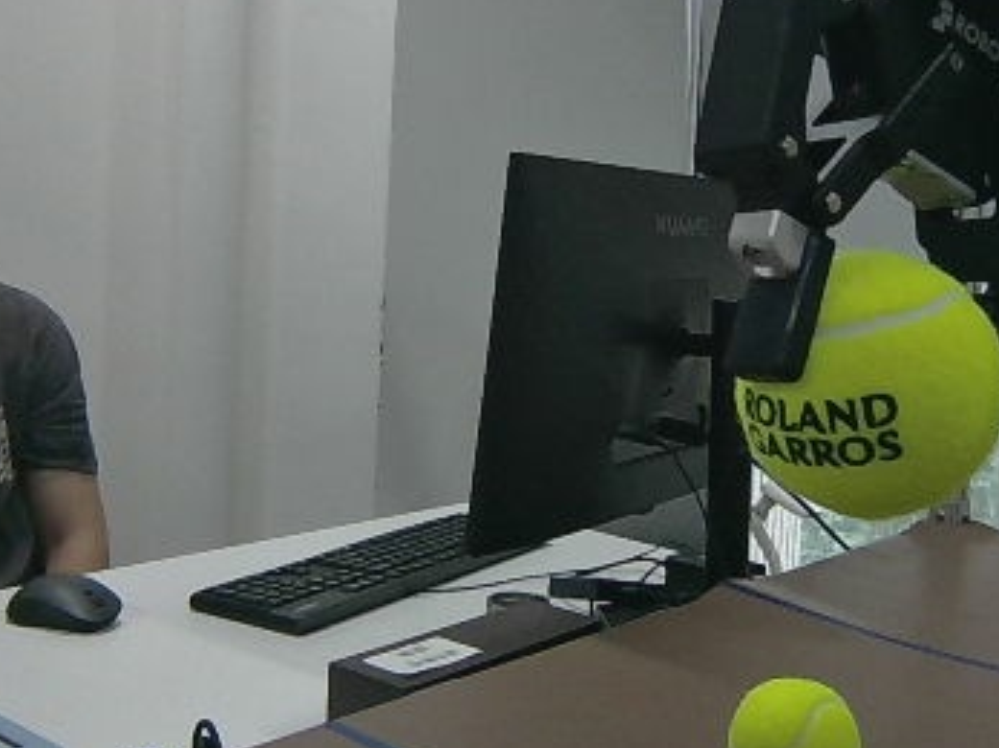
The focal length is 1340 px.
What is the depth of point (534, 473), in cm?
109.7
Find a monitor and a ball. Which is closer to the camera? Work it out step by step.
Monitor: pixel (603, 409), depth ≈ 117.7 cm
Ball: pixel (885, 427), depth ≈ 33.7 cm
Depths: 33.7 < 117.7
Answer: ball
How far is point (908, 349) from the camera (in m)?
0.336
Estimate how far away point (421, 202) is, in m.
2.470
